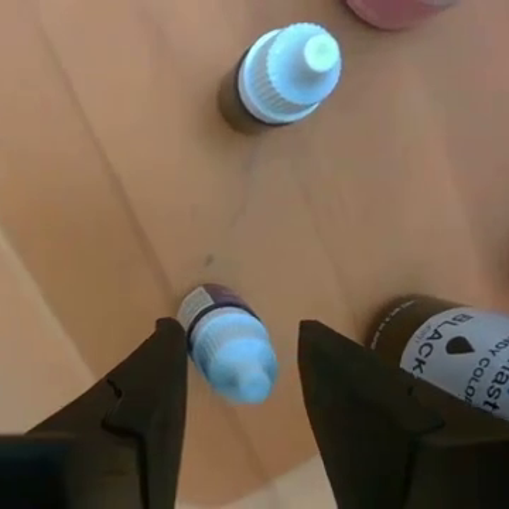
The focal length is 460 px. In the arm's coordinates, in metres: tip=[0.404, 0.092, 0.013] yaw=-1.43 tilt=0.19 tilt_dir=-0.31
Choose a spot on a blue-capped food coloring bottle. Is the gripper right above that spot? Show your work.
Blue-capped food coloring bottle: at (226, 347)
Where the gripper would land: (244, 337)
Error right in the image ~ -0.007 m
Error up in the image ~ 0.004 m
Image right, in the arm's axes = (cos(yaw), sin(yaw)) = (cos(-1.43), sin(-1.43)) = (0.140, -0.990)
Image up, in the arm's axes = (-sin(yaw), cos(yaw)) = (0.990, 0.140)
Move = error right * image right + error up * image up = -0.007 * (0.140, -0.990) + 0.004 * (0.990, 0.140) = (0.003, 0.007) m
New position = tip + move = (0.404, 0.092) + (0.003, 0.007) = (0.407, 0.099) m
Distance to move = sqrt(0.003**2 + 0.007**2) = 0.008 m
Lined up (within 0.02 m)? 0.008 < 0.02, so yes
